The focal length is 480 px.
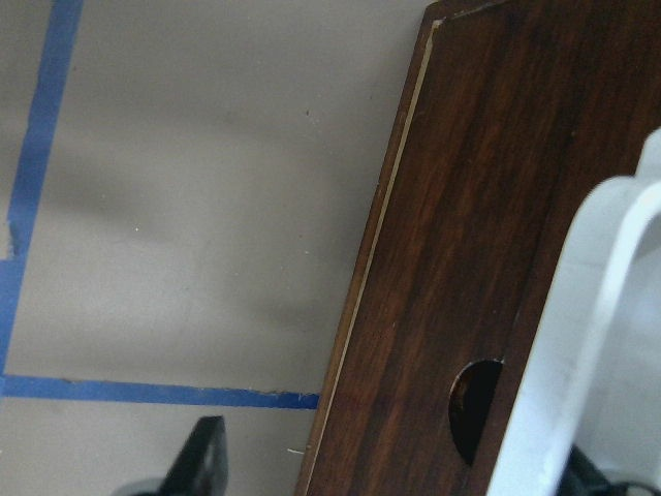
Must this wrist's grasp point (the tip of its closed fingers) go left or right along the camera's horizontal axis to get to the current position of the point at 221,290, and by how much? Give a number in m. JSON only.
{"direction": "left", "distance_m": 0.068}

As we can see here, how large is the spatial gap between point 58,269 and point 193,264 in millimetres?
56

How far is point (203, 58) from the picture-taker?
21.2 cm

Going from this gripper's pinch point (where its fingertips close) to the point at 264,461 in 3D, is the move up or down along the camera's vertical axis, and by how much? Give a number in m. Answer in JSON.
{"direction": "down", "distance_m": 0.062}

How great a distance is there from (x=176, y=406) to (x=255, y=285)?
0.072 metres

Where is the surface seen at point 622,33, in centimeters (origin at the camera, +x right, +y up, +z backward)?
(9.1, 6.7, -15.0)

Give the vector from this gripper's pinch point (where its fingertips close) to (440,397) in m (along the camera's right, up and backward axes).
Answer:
(0.031, -0.001, -0.032)

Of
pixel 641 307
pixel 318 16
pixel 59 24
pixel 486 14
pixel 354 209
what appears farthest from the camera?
pixel 354 209

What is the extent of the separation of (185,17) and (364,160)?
0.109m

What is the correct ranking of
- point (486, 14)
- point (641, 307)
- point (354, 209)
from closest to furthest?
point (641, 307) → point (486, 14) → point (354, 209)

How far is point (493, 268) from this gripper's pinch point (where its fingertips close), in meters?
0.074

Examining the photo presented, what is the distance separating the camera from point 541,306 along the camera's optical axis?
0.518ft

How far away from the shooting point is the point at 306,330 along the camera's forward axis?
0.264 metres

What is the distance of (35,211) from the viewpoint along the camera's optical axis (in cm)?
19.6

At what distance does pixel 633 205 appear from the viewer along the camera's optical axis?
102 millimetres

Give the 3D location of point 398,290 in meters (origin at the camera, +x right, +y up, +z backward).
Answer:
(0.030, -0.022, -0.229)

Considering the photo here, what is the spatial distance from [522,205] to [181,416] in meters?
0.191

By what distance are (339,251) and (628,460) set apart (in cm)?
16.6

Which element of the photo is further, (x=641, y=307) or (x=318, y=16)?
(x=318, y=16)

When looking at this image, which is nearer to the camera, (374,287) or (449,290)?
(449,290)

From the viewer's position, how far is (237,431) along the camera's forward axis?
25.8 centimetres

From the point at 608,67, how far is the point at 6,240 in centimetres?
23.2

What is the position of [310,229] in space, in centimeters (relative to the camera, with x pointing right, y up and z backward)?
(-1.4, 0.8, -25.2)

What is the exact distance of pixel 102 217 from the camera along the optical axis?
0.208 m

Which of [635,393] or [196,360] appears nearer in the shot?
[635,393]

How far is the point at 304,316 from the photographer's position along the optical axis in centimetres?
26.2

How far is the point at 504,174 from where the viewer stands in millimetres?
184
